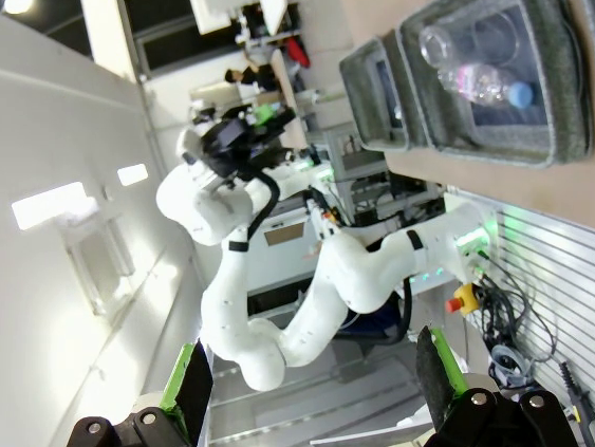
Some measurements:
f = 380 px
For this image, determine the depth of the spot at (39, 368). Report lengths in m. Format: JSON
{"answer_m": 1.685}
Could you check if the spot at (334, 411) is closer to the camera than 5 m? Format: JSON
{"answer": true}
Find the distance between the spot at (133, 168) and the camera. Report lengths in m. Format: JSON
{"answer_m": 4.835}
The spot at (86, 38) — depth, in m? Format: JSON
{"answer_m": 5.141}
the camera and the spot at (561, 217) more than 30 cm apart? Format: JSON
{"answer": true}
